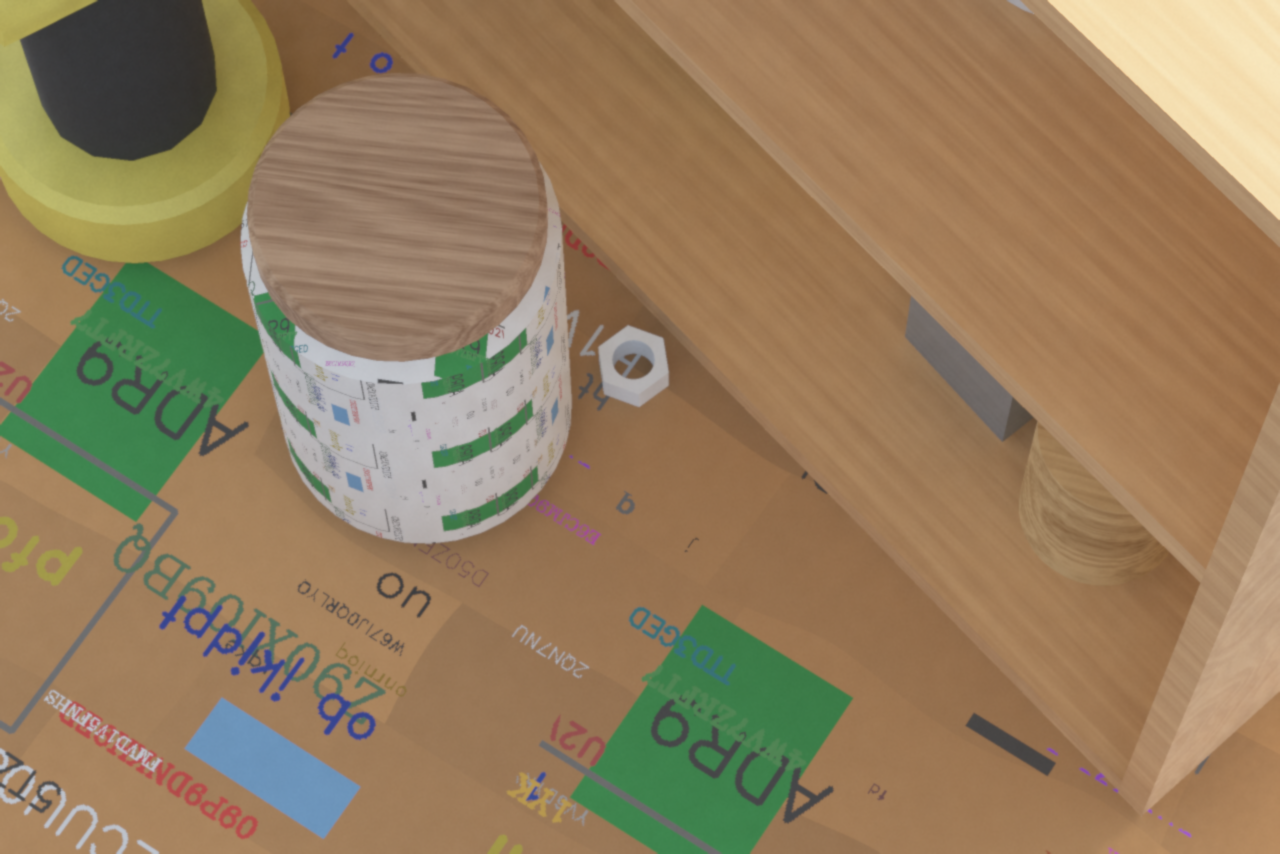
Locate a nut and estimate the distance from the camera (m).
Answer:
(627,346), 1.123 m

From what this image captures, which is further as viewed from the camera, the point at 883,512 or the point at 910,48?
the point at 883,512

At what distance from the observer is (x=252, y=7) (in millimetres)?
1136

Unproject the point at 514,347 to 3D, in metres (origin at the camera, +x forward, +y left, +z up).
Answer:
(0.998, 0.033, 0.021)

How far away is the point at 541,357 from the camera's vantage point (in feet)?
3.363

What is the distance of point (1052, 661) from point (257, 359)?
251 mm

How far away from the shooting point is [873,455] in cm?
110.6

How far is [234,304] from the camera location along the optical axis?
3.724 feet

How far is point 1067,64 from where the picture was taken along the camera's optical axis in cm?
95.6

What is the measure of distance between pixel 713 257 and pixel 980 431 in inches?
3.76

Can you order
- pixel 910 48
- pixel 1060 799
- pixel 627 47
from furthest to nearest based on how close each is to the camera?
pixel 627 47, pixel 1060 799, pixel 910 48

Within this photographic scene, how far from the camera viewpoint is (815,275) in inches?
44.39

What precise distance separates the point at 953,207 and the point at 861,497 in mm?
177

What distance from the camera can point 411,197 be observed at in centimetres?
98.6

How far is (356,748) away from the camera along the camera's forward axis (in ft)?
3.555

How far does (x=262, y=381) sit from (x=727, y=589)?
15.2 cm

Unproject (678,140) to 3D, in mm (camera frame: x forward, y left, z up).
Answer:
(1144, -12, 86)

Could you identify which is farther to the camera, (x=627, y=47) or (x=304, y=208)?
(x=627, y=47)
